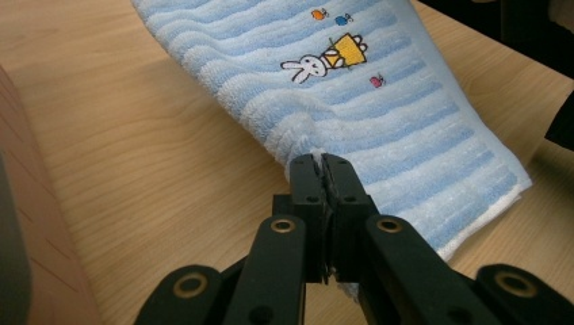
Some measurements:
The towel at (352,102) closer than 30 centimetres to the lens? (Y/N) Y
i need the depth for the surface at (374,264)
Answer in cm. 6.7 centimetres
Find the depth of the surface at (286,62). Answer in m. 0.185 metres
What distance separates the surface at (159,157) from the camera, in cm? 19.2 centimetres
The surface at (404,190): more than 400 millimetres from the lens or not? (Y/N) N
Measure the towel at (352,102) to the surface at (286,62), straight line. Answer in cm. 4.8 centimetres
